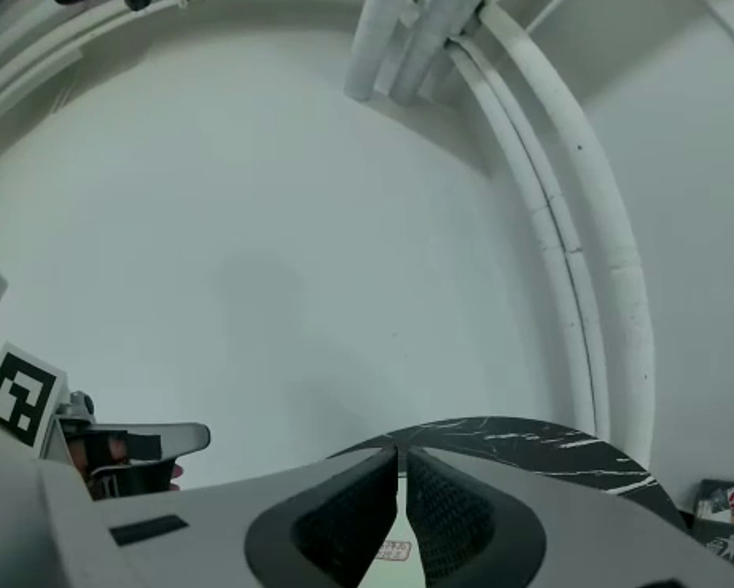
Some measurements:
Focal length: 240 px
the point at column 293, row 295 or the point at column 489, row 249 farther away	the point at column 489, row 249
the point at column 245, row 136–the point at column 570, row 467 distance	48.5 inches
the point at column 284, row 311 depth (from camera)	26.8 inches
